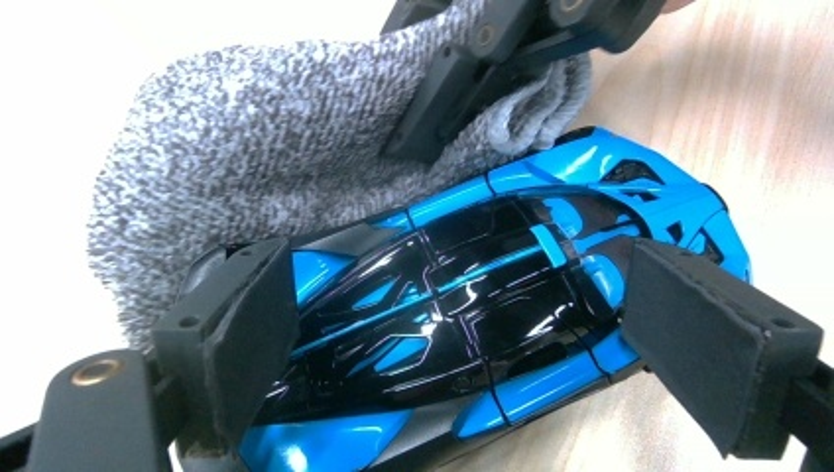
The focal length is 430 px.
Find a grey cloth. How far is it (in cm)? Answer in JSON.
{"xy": [244, 162], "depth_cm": 10.6}
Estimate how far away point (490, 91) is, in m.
0.114
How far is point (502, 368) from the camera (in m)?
0.083
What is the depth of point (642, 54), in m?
0.176
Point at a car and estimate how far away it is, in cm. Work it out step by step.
Position in the image: (461, 290)
Opposite edges: (432, 197), (521, 424)
Size in the image = sqrt((521 - 432)^2 + (424 - 197)^2) = 244 px
Physical size ≈ 5.4 cm
Depth = focal length * physical size / size in the image = 430 * 5.4 / 244 = 9.5 cm
